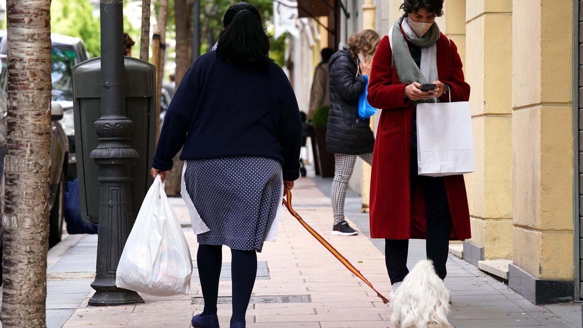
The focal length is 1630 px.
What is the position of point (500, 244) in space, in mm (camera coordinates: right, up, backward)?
(1523, -585, -11910)

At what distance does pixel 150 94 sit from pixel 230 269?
2176mm

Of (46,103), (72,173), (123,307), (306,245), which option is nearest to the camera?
(46,103)

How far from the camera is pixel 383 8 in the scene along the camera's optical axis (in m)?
21.0

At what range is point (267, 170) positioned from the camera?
26.6ft

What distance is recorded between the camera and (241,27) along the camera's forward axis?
802cm

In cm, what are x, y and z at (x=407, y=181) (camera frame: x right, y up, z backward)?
(61, -9, -859)

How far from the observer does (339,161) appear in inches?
628

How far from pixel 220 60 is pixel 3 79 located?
11.6m

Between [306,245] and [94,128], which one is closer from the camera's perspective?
[94,128]

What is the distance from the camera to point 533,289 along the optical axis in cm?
957

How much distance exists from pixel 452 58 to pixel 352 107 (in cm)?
696

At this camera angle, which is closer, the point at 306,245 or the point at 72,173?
the point at 306,245

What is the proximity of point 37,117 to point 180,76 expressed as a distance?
1792cm

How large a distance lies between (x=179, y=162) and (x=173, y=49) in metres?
44.6

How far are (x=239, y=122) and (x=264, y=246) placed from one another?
23.0ft

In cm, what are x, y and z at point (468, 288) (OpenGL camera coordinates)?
(116, -82, -1066)

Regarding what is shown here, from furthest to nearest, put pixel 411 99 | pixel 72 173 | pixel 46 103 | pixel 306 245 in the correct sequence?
1. pixel 72 173
2. pixel 306 245
3. pixel 411 99
4. pixel 46 103

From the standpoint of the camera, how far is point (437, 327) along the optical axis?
23.7ft

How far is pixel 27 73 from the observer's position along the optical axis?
6.99 metres

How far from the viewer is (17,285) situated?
23.3 ft

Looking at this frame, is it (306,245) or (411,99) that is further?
(306,245)

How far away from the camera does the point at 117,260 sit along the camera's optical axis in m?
10.3
